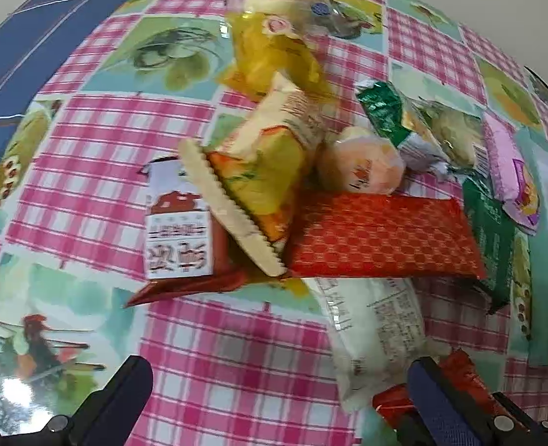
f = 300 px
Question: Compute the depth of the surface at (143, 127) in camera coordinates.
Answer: The surface at (143, 127) sits about 180 millimeters away.

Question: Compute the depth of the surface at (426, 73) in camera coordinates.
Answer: The surface at (426, 73) sits about 244 millimeters away.

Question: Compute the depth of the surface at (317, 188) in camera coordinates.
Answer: The surface at (317, 188) sits about 169 millimeters away.

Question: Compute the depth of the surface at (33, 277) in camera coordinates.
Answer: The surface at (33, 277) sits about 136 millimeters away.

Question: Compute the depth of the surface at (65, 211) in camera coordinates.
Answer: The surface at (65, 211) sits about 154 millimeters away.

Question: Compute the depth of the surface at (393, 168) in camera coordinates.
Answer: The surface at (393, 168) sits about 155 millimeters away.

